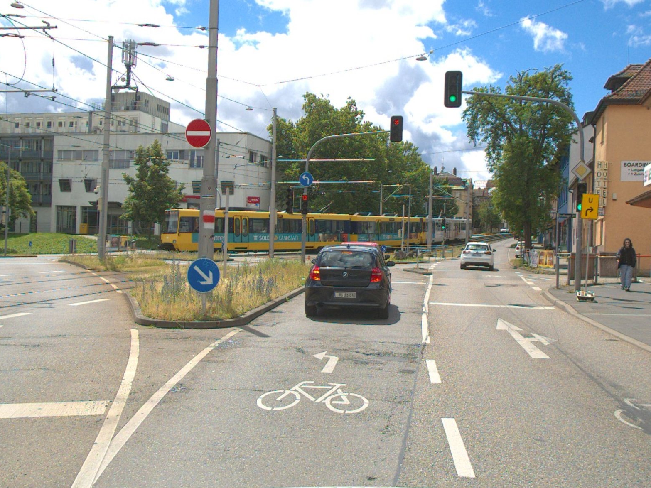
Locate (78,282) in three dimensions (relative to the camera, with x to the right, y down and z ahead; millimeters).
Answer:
(-7960, 1177, 21588)

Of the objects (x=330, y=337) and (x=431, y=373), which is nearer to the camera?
(x=431, y=373)

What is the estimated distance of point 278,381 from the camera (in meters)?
7.44

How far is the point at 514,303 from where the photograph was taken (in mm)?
17486

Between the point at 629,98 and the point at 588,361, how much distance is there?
2931 centimetres

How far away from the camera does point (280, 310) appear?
1460cm

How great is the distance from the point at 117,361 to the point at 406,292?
1291 cm

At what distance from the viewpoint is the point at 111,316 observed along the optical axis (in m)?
12.9

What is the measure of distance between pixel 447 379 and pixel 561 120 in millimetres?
38786

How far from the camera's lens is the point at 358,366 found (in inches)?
330

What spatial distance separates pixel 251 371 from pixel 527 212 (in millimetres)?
41508

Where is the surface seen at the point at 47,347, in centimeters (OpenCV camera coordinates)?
(-393, 139, 946)

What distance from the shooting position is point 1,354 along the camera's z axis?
891 centimetres

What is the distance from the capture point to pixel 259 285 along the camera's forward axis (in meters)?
18.3

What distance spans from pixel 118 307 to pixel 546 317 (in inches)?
363

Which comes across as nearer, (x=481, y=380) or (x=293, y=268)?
(x=481, y=380)

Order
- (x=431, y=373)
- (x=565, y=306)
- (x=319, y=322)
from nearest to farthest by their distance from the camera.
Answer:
1. (x=431, y=373)
2. (x=319, y=322)
3. (x=565, y=306)

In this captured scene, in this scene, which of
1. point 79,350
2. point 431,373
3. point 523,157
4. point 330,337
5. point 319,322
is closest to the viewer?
point 431,373

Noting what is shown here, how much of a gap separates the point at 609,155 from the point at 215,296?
27534mm

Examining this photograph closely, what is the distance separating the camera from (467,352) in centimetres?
952

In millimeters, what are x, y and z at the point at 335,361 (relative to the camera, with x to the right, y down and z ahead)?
(127, 1434, 8585)

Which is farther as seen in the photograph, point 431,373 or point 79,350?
point 79,350

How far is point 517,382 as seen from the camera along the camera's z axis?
7.57 meters
